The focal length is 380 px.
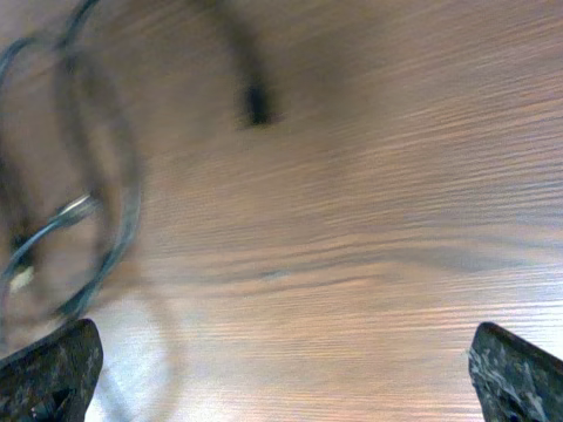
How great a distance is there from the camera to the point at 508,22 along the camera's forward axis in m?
0.168

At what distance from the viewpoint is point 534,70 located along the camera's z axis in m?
0.166

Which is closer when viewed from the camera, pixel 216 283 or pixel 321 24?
pixel 321 24

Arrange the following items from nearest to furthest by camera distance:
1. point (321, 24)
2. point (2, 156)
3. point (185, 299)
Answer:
point (321, 24) → point (185, 299) → point (2, 156)

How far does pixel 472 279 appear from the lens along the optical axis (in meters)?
0.186

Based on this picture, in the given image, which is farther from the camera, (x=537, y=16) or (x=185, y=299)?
(x=185, y=299)

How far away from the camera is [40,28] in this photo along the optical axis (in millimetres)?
271

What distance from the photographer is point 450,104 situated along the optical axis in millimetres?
180

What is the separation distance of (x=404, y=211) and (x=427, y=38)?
3.34 inches

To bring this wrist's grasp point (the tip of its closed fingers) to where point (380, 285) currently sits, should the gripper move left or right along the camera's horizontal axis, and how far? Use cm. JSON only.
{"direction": "right", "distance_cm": 5.2}

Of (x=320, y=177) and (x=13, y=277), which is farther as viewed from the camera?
(x=13, y=277)

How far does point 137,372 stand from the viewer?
0.277 meters

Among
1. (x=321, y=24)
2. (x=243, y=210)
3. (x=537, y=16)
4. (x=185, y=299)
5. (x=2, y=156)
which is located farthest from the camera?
(x=2, y=156)

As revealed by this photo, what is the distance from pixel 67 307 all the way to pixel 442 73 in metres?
0.304

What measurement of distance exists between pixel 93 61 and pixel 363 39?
18.1cm

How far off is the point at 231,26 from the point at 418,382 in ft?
0.731

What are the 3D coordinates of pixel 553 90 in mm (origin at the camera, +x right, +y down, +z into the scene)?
(120, -53, 165)

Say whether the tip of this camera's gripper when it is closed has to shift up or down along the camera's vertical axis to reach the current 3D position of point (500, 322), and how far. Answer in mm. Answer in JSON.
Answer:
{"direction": "down", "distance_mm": 20}

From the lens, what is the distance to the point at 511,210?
17.6cm

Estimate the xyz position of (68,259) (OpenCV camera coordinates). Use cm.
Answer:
(-16.1, 3.7, 28.9)

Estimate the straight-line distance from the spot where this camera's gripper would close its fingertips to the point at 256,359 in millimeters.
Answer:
156

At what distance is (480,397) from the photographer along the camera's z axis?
9.2 cm

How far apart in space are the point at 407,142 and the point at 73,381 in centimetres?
16.8

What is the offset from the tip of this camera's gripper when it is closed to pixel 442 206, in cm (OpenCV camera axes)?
(7.9, -3.7, 9.2)

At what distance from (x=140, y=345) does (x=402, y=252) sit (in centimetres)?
19.5

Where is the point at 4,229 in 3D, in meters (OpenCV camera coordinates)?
(-0.227, 0.015, 0.313)

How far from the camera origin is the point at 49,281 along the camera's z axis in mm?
300
